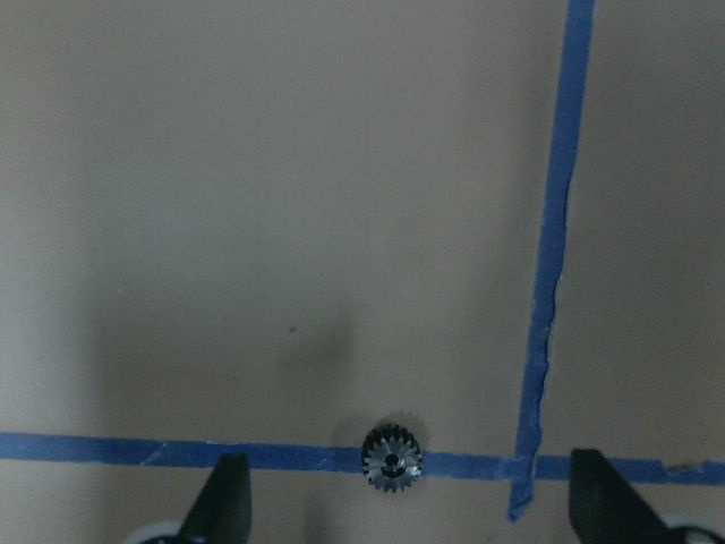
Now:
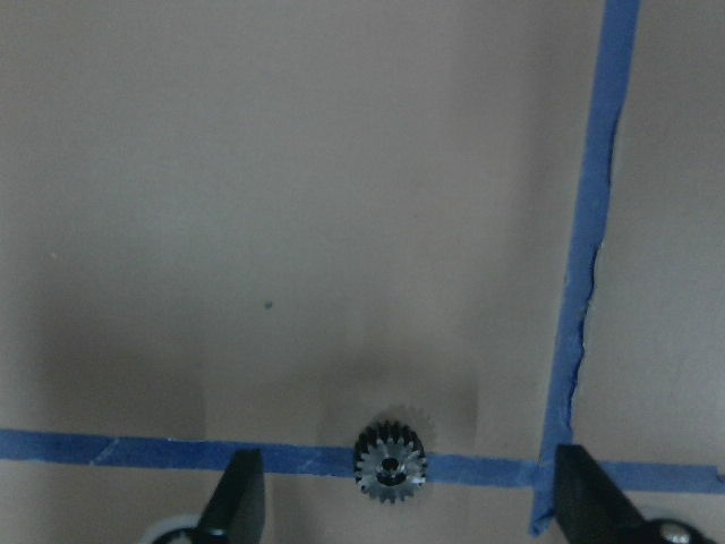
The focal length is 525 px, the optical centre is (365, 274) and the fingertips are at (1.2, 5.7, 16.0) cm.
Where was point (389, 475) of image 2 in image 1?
[391, 469]
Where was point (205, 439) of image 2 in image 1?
[238, 442]
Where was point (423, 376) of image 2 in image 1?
[418, 388]
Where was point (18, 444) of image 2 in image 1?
[81, 449]
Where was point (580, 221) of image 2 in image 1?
[542, 260]
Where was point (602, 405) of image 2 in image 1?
[565, 409]
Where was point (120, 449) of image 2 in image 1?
[167, 451]
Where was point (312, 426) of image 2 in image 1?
[327, 430]
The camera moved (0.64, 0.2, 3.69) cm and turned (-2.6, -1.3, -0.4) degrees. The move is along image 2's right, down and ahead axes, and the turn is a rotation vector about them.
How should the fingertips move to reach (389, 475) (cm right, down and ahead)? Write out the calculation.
Same point in image 1: (391, 469)
Lens distortion: small
Without the rotation = (391, 469) rotated by (2.6, 1.3, 0.4) degrees = (401, 443)
Disparity in y = 443 - 475 = -32 px
Pixels from centre = 443 - 274 = 169 px
Depth = (focal length × move down - pixels from centre × move ahead) / disparity = (525 × 0.2 - 169 × 3.69) / (-32) = (105 - 623.61) / (-32) = -518.61 / (-32) = 16.2 cm
Right of the camera = (x - centre x) × depth / focal length = (389 - 365) × 16.2 / 525 = 0.7 cm
Down from the camera = (y - centre y) × depth / focal length = (475 - 274) × 16.2 / 525 = 6.2 cm
Offset = (right, down, depth) - fingertips = (0.7, 6.2, 16.2) - (1.2, 5.7, 16.0) = (-0.5, 0.5, 0.2) cm
Between the fingers? yes
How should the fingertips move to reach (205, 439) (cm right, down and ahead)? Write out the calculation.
Same point in image 1: (238, 442)
Lens distortion: small
Without the rotation = (238, 442) rotated by (2.6, 1.3, 0.4) degrees = (251, 414)
Disparity in x = 251 - 205 = 46 px
Pixels from centre = 251 - 365 = -114 px
Depth = (focal length × move right - pixels from centre × move ahead) / disparity = (525 × 0.64 - (-114) × 3.69) / 46 = (336 - (-420.66)) / 46 = 756.66 / 46 = 16.4 cm
Right of the camera = (x - centre x) × depth / focal length = (205 - 365) × 16.4 / 525 = -5.0 cm
Down from the camera = (y - centre y) × depth / focal length = (439 - 274) × 16.4 / 525 = 5.2 cm
Offset = (right, down, depth) - fingertips = (-5.0, 5.2, 16.4) - (1.2, 5.7, 16.0) = (-6.2, -0.5, 0.4) cm
Between the fingers? no
